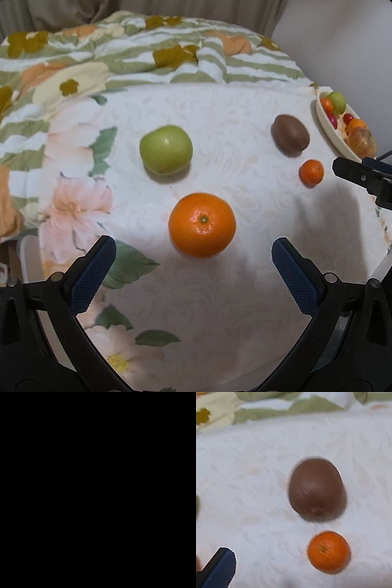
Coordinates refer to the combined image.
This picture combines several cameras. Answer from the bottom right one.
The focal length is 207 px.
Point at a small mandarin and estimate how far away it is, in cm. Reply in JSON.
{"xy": [328, 551], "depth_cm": 16.3}
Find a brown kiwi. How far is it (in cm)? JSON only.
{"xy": [316, 488], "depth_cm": 18.2}
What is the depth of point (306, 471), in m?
0.19
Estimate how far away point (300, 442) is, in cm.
25.8
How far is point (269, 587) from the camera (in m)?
0.18
